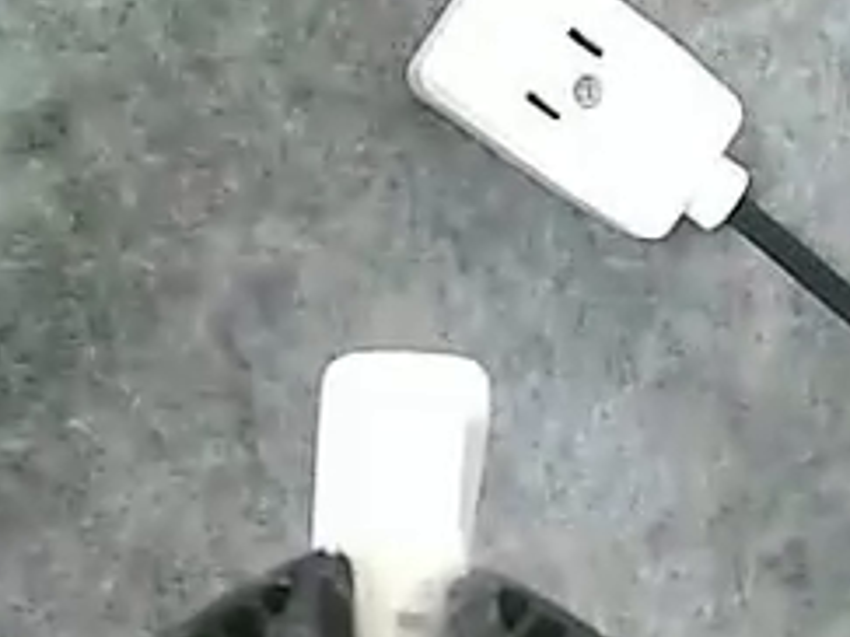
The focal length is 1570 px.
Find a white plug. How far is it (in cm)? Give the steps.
Pixel: (533, 61)
Edge pixels: (540, 178), (649, 23)
Size in pixels = sqrt((649 - 540)^2 + (178 - 23)^2) = 189 px
Real size ≈ 3.1 cm
Depth = focal length * real size / size in pixels = 1570 * 3.1 / 189 = 25.8 cm
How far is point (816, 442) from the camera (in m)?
0.280
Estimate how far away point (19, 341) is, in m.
0.263
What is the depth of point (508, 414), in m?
0.273
